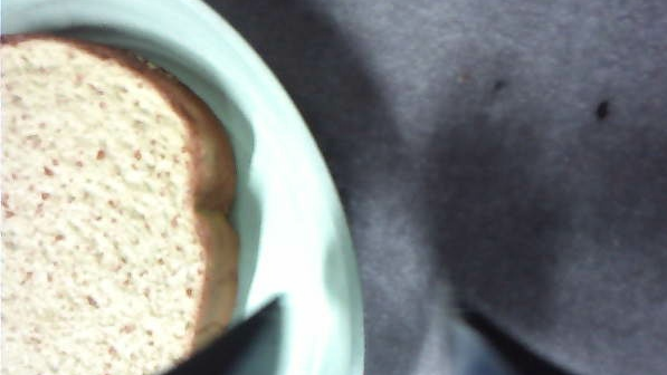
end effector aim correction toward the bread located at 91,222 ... Left: 8.3 centimetres, up: 1.3 centimetres
